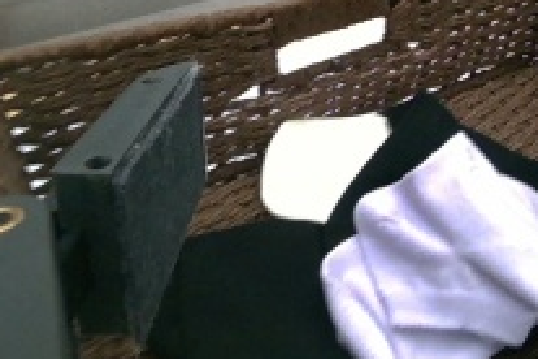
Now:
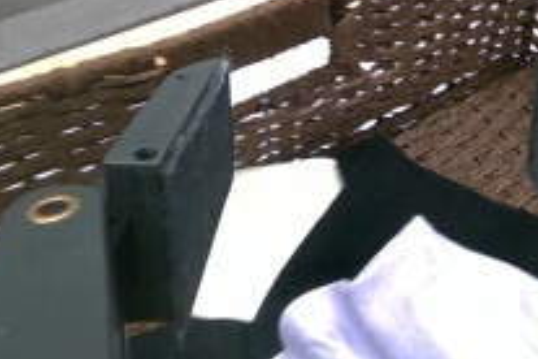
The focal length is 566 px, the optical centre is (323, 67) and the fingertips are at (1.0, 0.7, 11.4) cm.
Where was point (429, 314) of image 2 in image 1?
[470, 190]
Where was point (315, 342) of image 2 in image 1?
[384, 217]
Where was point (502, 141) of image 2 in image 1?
[515, 116]
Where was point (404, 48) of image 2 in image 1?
[440, 33]
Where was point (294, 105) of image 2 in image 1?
[357, 69]
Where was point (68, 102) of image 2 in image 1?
[203, 42]
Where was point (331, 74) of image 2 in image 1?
[385, 48]
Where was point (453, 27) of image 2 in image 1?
[479, 22]
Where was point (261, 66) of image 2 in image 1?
[337, 33]
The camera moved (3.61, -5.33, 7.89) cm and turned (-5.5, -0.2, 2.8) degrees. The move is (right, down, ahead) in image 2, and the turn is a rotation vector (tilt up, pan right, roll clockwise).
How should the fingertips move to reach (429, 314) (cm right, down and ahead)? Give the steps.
In image 1: (470, 190)
Lens distortion: small
With the camera's turn undone = (470, 190) rotated by (5.5, 0.2, -2.8) degrees = (474, 127)
Shift in y = 127 − 314 = -187 px
Pixels from centre = 127 − 67 = 60 px
Depth = (focal length × move down − pixels from centre × move ahead) ÷ shift = (566 × (-5.33) − 60 × 7.89) ÷ (-187) = (-3016.78 − 473.4) ÷ (-187) = -3490.18 ÷ (-187) = 18.7 cm
Right of the camera = (x − centre x) × depth ÷ focal length = (429 − 323) × 18.7 ÷ 566 = 3.5 cm
Down from the camera = (y − centre y) × depth ÷ focal length = (314 − 67) × 18.7 ÷ 566 = 8.2 cm
Offset = (right, down, depth) − fingertips = (3.5, 8.2, 18.7) − (1.0, 0.7, 11.4) = (2.5, 7.5, 7.3) cm
If I closed now, would that point be between the fingertips? no
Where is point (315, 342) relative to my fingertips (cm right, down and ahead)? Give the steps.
In image 1: (384, 217)
Lens distortion: small
With the camera's turn undone = (384, 217) rotated by (5.5, 0.2, -2.8) degrees = (391, 157)
Shift in y = 157 − 342 = -185 px
Pixels from centre = 157 − 67 = 90 px
Depth = (focal length × move down − pixels from centre × move ahead) ÷ shift = (566 × (-5.33) − 90 × 7.89) ÷ (-185) = (-3016.78 − 710.1) ÷ (-185) = -3726.88 ÷ (-185) = 20.1 cm
Right of the camera = (x − centre x) × depth ÷ focal length = (315 − 323) × 20.1 ÷ 566 = -0.3 cm
Down from the camera = (y − centre y) × depth ÷ focal length = (342 − 67) × 20.1 ÷ 566 = 9.8 cm
Offset = (right, down, depth) − fingertips = (-0.3, 9.8, 20.1) − (1.0, 0.7, 11.4) = (-1.3, 9.1, 8.7) cm
If I closed now, would that point be between the fingertips? no
